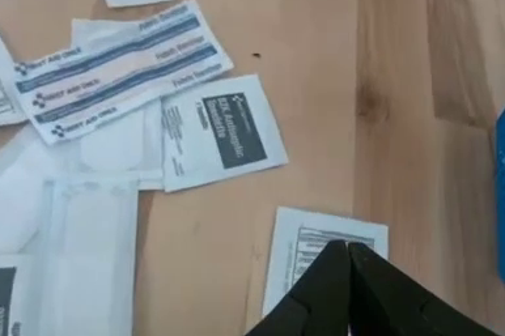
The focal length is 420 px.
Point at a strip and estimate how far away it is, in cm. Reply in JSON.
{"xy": [89, 84], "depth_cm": 18.9}
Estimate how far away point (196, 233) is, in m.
0.179
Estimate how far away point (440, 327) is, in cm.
6.3
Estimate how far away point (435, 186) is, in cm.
21.2
